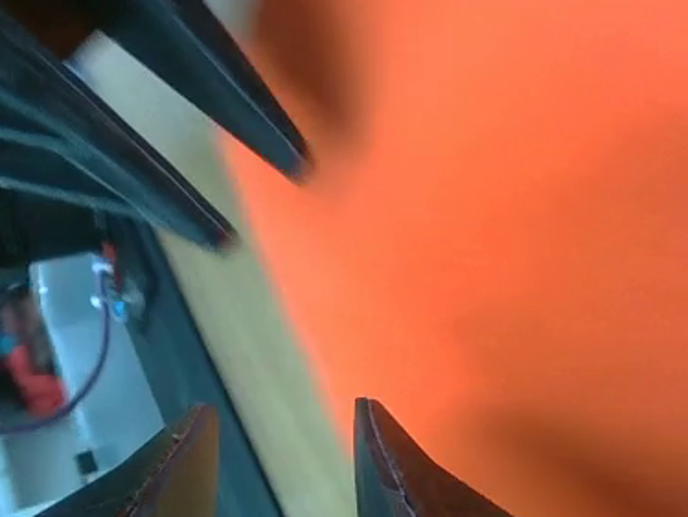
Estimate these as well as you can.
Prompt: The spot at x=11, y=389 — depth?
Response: Roughly 2074 millimetres

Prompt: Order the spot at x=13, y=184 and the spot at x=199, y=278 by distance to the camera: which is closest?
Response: The spot at x=13, y=184

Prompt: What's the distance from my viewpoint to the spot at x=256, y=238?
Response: Roughly 308 millimetres

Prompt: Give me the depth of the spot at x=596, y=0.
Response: Roughly 132 millimetres

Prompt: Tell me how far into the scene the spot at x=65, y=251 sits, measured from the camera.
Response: Roughly 512 millimetres

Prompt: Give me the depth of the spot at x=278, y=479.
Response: Roughly 352 millimetres

